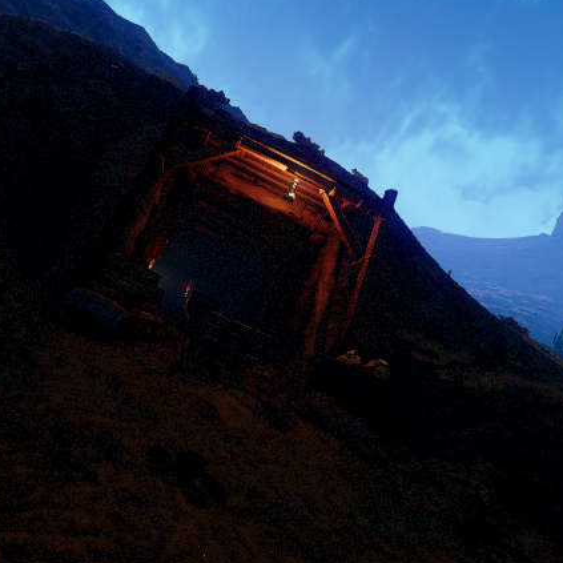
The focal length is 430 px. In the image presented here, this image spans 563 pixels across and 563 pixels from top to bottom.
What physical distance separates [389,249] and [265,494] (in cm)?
1037

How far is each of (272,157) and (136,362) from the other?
501cm

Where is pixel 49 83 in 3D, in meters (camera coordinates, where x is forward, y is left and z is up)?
(10.85, 6.16, 5.25)

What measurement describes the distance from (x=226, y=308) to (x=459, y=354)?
1573 centimetres

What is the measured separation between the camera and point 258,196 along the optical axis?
36.2 ft

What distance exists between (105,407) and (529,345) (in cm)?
1291

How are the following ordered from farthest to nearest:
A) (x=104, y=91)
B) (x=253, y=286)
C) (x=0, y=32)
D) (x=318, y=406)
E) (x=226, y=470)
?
(x=253, y=286)
(x=0, y=32)
(x=104, y=91)
(x=318, y=406)
(x=226, y=470)

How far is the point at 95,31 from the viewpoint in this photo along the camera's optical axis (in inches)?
1325

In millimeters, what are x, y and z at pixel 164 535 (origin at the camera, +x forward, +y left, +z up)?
(2356, 676, -1458)

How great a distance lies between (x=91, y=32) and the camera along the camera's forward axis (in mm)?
33290

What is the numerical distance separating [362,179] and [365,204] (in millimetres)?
6747

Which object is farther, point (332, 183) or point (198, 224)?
point (198, 224)

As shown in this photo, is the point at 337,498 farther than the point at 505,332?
No

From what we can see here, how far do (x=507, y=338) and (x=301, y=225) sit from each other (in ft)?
22.4

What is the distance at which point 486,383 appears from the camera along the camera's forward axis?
27.9 feet

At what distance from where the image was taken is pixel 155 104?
12.2m

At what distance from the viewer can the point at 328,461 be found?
5.82 meters

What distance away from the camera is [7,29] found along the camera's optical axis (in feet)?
40.8

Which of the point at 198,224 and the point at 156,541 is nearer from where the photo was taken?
the point at 156,541

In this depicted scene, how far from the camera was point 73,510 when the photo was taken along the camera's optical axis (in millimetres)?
2155

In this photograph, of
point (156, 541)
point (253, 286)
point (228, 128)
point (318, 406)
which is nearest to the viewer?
point (156, 541)

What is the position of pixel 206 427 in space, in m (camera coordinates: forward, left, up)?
(4.89, 0.89, -1.72)

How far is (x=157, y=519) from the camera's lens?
8.17 ft
